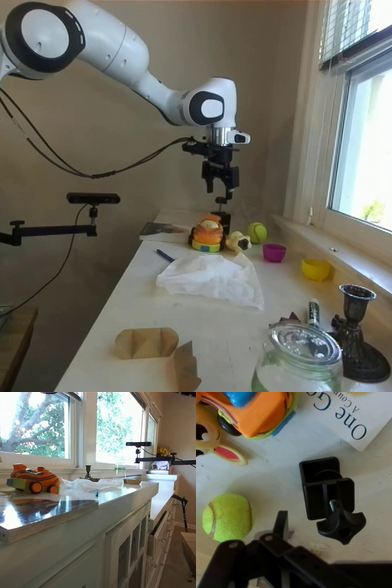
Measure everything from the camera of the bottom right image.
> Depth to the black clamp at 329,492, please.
7.9 in
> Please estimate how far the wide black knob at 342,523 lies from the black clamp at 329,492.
1.9 in
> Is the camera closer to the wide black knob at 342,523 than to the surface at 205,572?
No
